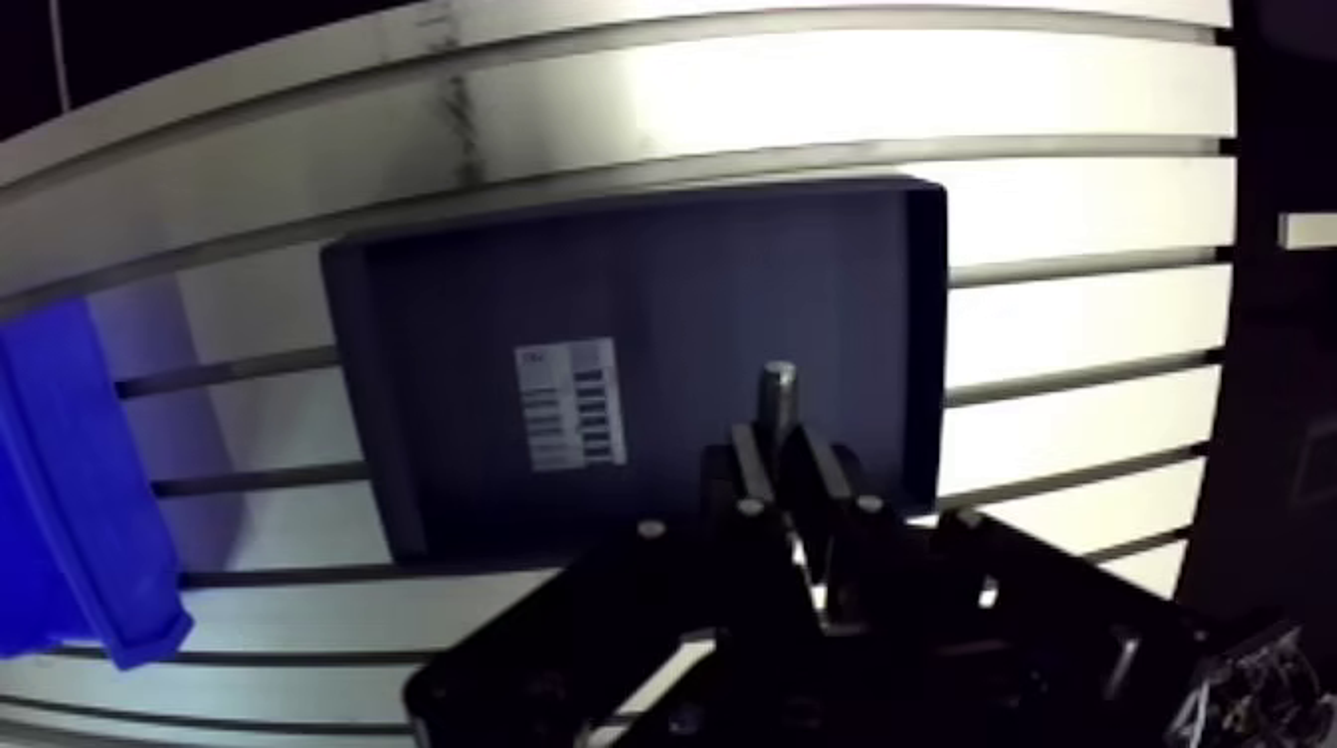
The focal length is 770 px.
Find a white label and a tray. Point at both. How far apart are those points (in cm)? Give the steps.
White label: pixel (573, 404), depth ≈ 28.1 cm
Tray: pixel (460, 378), depth ≈ 27.6 cm
Gap in the image plane ≈ 4.3 cm
Depth gap = 28.1 - 27.6 = 0.5 cm
Straight-line distance = √(gap in the image plane² + depth gap²) = √(4.3² + 0.5²) = 4.3 cm
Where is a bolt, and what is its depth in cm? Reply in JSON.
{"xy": [776, 392], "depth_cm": 17.0}
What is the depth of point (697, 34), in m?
0.249
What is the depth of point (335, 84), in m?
0.247
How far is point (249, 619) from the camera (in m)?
0.323
